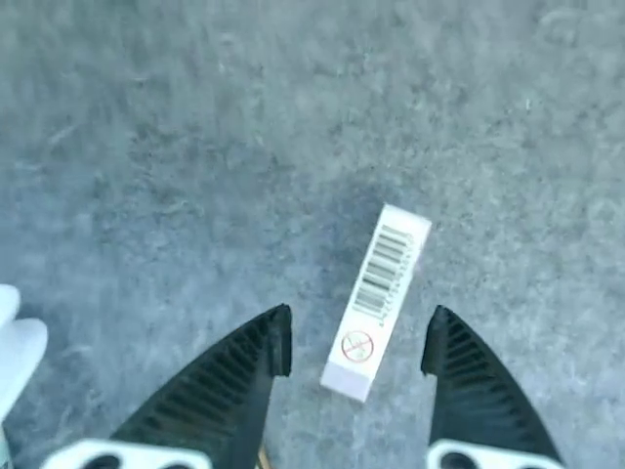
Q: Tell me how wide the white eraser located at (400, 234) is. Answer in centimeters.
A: 1.5 centimeters
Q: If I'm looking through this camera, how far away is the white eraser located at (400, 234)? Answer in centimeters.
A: 13.3 centimeters
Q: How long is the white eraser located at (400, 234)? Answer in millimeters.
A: 60 millimeters
